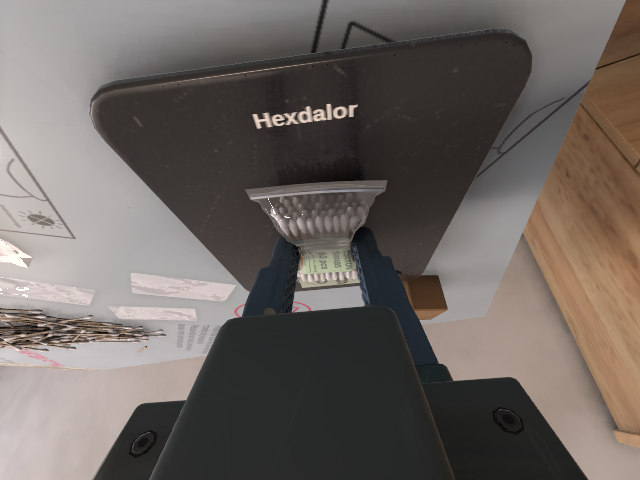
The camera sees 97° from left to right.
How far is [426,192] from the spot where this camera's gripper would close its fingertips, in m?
0.064

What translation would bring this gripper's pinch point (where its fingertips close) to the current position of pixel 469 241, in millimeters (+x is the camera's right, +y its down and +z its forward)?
(130, -1, 84)

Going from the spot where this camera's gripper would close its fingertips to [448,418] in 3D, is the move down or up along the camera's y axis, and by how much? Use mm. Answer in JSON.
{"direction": "down", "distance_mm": 30}

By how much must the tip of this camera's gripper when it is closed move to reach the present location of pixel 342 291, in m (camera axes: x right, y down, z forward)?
(0.024, 0.060, 0.178)

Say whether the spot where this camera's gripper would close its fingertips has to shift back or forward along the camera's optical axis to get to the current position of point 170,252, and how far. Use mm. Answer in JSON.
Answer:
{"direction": "forward", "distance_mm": 69}

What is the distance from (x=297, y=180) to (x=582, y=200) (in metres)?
0.620

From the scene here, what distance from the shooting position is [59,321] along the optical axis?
14.46 inches

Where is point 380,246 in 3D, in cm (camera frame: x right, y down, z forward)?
(4.5, 0.5, 21.2)

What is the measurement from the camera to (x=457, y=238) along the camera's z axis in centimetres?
24.7

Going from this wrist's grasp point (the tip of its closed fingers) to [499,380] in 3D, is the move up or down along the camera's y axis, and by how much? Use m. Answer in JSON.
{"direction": "down", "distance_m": 0.026}

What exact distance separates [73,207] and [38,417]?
1724mm

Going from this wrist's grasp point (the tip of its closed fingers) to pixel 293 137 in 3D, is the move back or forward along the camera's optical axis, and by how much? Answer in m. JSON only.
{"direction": "back", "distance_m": 0.047}

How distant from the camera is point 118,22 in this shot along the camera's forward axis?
98mm

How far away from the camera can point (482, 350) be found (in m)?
0.757

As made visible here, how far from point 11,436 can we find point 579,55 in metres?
2.097

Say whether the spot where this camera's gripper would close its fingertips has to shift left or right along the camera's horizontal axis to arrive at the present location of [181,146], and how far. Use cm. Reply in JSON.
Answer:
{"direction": "left", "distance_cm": 6.3}

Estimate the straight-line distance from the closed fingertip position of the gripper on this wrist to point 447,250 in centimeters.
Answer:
15.1

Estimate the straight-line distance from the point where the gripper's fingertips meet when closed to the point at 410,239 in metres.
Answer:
0.073

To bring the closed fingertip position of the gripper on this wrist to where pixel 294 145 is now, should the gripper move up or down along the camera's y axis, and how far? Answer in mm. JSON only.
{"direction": "up", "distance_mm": 44}

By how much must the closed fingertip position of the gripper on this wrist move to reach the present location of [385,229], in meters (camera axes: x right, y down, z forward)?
(0.041, -0.009, 0.023)
